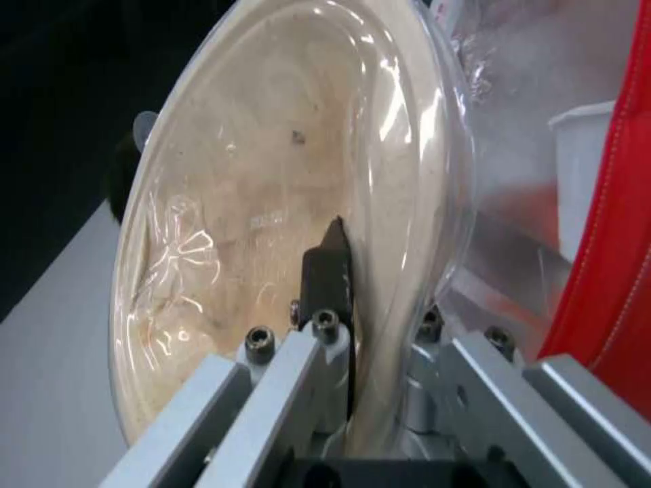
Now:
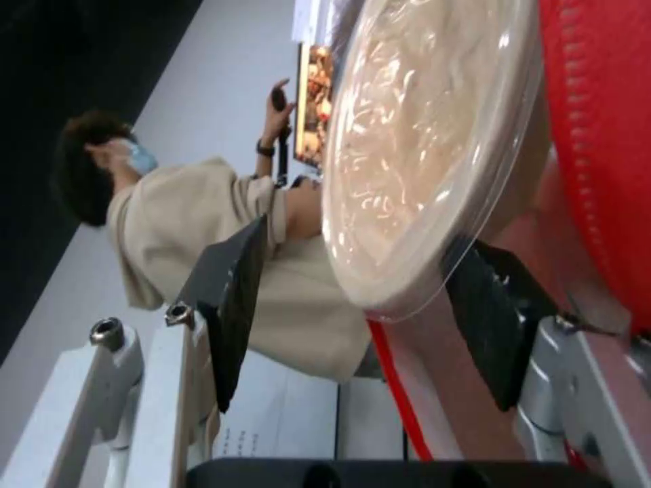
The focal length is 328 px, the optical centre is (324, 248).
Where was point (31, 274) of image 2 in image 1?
[31, 258]
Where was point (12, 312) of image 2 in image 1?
[5, 292]
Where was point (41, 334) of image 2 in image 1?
[30, 321]
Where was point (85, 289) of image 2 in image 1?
[82, 285]
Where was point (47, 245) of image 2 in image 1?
[52, 234]
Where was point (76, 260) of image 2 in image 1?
[78, 255]
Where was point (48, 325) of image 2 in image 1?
[38, 314]
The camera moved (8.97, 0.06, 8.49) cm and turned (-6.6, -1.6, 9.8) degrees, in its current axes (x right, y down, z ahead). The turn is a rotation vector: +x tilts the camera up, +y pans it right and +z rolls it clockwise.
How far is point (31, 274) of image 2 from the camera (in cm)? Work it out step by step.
Match in image 1: (31, 258)
Lens distortion: small
Without the rotation = (31, 258) rotated by (6.6, 1.6, -9.8) degrees = (51, 268)
Parallax in x = 51 - 31 = 20 px
Pixels from centre = 51 - 324 = -273 px
Depth = (focal length * move right - pixels from centre * move ahead) / parallax = (328 * 8.97 - (-273) * 8.49) / 20 = (2942.16 - (-2317.77)) / 20 = 5259.93 / 20 = 263.0 cm
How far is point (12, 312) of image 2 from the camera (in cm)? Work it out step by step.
Match in image 1: (5, 292)
Lens distortion: small, but non-square pixels can throw off triangulation
Depth by eye: about 254.7 cm
